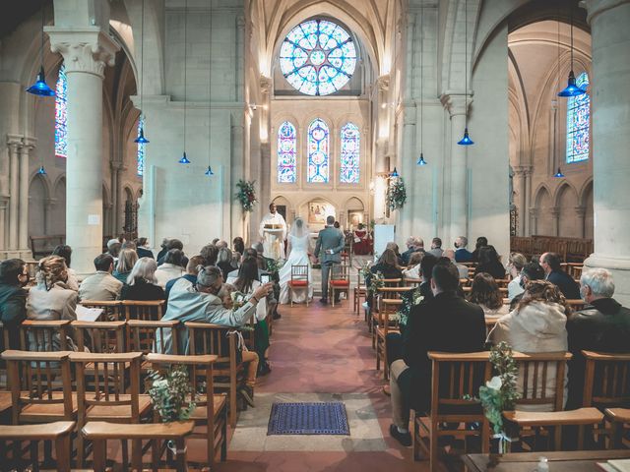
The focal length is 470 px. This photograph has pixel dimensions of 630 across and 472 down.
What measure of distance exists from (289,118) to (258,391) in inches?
1083

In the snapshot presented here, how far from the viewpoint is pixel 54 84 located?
18.2 metres

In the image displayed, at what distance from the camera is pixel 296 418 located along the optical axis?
3939 millimetres

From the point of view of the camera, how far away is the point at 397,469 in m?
3.12

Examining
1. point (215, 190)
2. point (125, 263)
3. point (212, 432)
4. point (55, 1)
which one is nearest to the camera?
point (212, 432)

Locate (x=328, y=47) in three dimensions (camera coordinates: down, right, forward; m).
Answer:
(-12.16, 0.86, 30.36)

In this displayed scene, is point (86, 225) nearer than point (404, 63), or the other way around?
point (86, 225)

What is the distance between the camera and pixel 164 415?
2.23m

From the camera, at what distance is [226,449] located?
335 centimetres

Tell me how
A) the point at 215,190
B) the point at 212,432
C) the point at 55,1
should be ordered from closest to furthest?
1. the point at 212,432
2. the point at 55,1
3. the point at 215,190

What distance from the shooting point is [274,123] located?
3053cm

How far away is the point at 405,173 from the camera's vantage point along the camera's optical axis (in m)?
13.2

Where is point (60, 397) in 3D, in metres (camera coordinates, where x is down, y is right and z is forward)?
(1.06, -1.66, 3.08)

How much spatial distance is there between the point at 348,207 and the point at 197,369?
27.1m

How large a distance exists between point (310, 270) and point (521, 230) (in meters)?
16.3

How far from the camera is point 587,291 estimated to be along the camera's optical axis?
3.25 meters

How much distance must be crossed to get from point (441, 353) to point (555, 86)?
2171 centimetres

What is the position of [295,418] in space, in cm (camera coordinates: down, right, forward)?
(153, -16, 394)

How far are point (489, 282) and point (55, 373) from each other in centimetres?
321

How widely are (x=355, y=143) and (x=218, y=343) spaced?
2812 centimetres

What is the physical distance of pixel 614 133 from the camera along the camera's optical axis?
20.6ft

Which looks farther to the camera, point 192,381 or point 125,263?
point 125,263

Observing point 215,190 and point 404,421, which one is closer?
point 404,421
